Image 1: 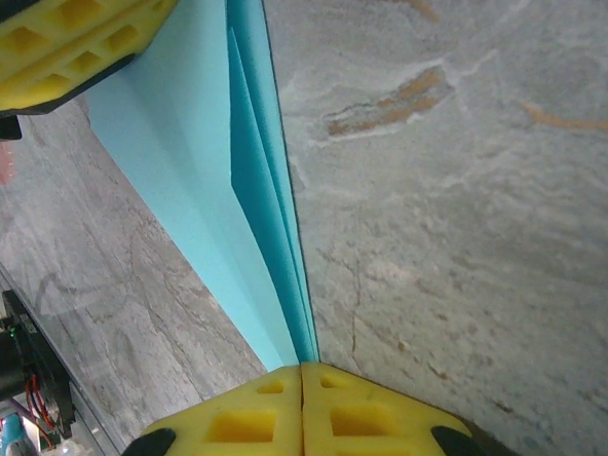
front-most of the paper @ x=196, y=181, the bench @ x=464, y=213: bench
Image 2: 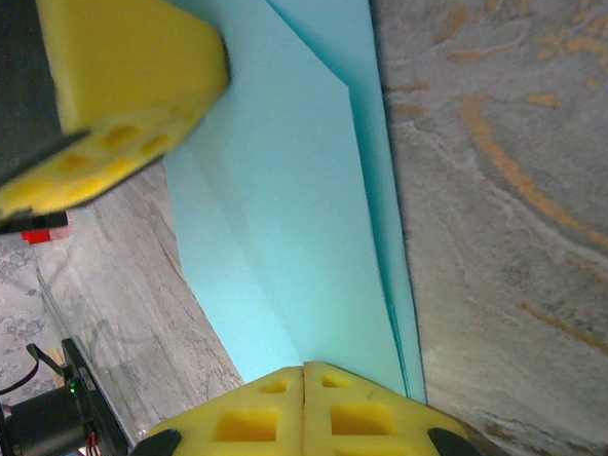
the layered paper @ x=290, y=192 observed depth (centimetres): 8
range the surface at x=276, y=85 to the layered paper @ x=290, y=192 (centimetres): 2
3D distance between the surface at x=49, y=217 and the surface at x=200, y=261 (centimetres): 6
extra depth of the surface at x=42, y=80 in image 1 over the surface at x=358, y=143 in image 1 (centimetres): 3
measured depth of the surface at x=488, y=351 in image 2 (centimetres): 6
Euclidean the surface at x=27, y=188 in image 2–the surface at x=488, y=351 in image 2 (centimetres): 10
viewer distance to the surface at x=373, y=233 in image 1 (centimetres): 7
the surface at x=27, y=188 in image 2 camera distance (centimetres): 9
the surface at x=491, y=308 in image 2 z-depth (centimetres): 6
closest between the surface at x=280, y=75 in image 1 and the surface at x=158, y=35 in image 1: surface at x=280, y=75 in image 1
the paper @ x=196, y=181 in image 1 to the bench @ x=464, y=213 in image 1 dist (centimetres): 8
